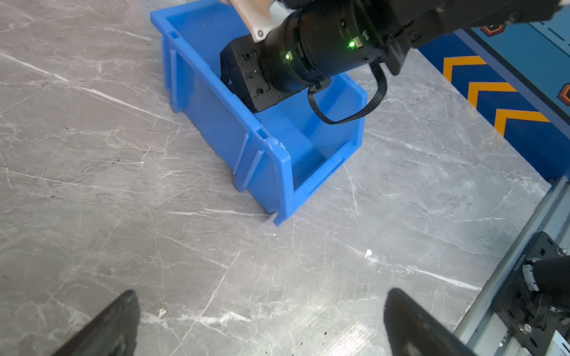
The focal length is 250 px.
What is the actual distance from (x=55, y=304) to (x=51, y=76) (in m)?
0.256

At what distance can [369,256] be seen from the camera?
33.6 centimetres

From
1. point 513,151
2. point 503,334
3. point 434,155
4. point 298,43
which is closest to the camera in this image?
point 298,43

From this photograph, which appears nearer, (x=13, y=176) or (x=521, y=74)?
(x=13, y=176)

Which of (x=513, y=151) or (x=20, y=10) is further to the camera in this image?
(x=513, y=151)

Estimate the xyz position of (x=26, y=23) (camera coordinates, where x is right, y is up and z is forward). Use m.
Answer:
(-0.358, 0.199, 0.310)

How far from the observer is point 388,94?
1.654ft

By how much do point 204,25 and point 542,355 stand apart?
55.8 cm

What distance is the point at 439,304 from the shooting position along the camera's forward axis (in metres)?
0.341

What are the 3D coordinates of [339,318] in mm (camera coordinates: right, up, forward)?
(57, -141, 291)

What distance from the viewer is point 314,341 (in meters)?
0.273

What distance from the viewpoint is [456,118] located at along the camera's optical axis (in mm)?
545

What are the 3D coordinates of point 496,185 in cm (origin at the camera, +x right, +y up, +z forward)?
(37.3, -1.1, 48.4)

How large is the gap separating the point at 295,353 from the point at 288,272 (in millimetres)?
70

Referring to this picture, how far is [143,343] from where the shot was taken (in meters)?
0.223

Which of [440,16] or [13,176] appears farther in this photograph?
[13,176]

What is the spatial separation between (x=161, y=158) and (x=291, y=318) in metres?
0.223

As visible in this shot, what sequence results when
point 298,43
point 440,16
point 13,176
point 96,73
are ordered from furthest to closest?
point 96,73 → point 13,176 → point 298,43 → point 440,16

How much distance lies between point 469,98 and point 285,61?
0.638 meters

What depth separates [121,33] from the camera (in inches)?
13.99

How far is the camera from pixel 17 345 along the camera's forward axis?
7.65 inches

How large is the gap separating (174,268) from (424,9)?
27.9 cm

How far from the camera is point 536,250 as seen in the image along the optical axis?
430mm
